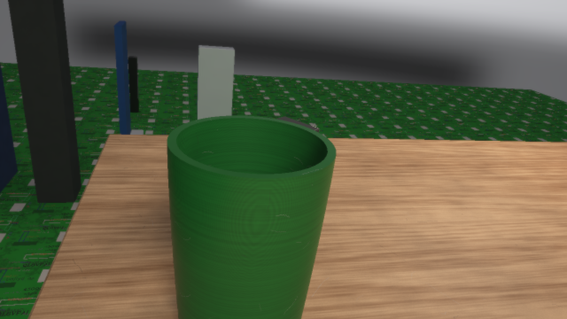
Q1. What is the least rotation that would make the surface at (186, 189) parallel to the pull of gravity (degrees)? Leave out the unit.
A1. 1

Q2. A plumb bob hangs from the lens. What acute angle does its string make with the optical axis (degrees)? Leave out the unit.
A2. 67

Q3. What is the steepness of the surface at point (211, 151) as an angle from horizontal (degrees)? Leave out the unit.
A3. 88

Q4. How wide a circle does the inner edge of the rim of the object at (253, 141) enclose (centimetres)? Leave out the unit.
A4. 7.4

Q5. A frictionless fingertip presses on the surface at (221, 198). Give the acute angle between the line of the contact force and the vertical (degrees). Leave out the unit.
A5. 89

